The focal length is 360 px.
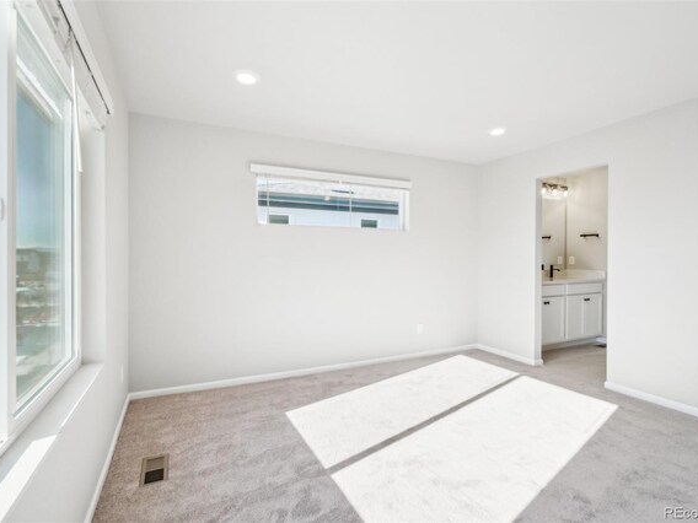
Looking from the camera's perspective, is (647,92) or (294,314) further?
(294,314)

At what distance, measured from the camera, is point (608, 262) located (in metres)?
3.41

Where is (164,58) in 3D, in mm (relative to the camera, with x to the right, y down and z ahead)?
(-1178, -1294, 2293)

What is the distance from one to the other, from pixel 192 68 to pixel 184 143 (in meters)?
0.99

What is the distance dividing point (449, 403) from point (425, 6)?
2768mm

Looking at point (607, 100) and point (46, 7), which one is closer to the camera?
point (46, 7)

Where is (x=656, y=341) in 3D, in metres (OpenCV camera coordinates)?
(2.61, 0.68, 3.05)

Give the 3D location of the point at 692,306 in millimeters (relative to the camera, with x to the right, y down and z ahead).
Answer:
(2704, 353, 2824)

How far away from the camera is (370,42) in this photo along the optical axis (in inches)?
83.5

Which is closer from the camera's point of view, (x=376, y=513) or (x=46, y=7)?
(x=46, y=7)

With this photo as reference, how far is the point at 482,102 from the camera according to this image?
2909 millimetres

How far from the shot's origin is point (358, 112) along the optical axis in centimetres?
311

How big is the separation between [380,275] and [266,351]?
1.52 metres

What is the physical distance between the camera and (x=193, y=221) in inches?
130

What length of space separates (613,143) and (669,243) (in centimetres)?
104

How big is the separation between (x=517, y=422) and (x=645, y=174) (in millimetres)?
2395

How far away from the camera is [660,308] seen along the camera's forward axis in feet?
9.91

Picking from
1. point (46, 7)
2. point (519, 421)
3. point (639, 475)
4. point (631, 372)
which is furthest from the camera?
point (631, 372)

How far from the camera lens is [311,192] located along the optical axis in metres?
3.85

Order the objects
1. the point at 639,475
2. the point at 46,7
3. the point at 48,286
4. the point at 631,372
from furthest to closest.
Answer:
the point at 631,372
the point at 639,475
the point at 48,286
the point at 46,7

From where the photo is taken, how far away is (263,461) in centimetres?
217

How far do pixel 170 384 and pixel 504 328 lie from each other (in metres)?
3.77

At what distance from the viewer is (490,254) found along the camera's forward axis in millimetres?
4686
